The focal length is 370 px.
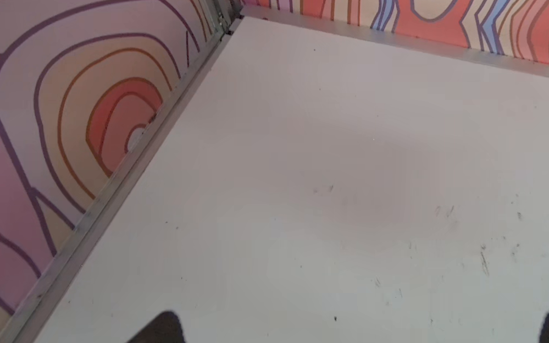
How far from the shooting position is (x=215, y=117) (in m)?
0.39

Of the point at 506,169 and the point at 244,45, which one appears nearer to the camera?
the point at 506,169

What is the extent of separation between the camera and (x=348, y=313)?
0.28 metres

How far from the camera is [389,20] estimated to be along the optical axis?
41.1 centimetres

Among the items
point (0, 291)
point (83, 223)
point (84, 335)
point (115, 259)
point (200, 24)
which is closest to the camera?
point (84, 335)

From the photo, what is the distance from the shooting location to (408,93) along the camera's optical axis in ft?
1.19

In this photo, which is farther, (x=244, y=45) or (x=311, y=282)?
(x=244, y=45)

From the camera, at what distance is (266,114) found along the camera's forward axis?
0.38 metres

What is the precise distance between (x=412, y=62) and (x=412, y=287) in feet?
0.73

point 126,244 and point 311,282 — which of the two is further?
point 126,244

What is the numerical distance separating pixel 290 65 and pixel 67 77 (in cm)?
19.8

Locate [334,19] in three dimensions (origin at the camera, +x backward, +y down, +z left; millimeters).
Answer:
(-445, -180, -77)

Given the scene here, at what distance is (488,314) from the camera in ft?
0.84

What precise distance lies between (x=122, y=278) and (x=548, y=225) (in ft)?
1.13

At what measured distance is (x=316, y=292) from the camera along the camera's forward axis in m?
0.29

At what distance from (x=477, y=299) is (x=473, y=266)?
0.076 ft

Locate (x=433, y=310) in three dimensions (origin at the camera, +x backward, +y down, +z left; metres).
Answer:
(-0.267, 0.097, -0.119)

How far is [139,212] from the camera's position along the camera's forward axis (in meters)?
0.36

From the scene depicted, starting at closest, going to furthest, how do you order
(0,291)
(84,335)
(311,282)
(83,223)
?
(311,282)
(84,335)
(0,291)
(83,223)

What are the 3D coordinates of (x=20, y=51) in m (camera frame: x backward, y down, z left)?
(-0.321, -0.087, 0.185)

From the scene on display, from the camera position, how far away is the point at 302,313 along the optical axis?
0.29 metres

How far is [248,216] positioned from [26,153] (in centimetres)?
18.1

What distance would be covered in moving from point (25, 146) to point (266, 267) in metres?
0.21
